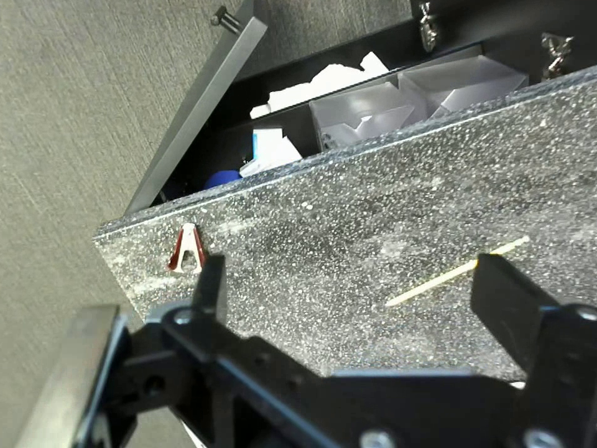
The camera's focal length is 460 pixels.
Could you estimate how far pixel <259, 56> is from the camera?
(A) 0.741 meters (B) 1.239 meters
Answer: B
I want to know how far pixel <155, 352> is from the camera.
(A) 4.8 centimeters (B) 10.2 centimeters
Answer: B
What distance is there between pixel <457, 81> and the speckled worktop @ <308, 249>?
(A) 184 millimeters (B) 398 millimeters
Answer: B
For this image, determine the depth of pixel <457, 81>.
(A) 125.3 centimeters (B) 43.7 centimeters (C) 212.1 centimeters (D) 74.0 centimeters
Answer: D
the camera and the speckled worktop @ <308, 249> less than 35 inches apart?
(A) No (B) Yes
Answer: B
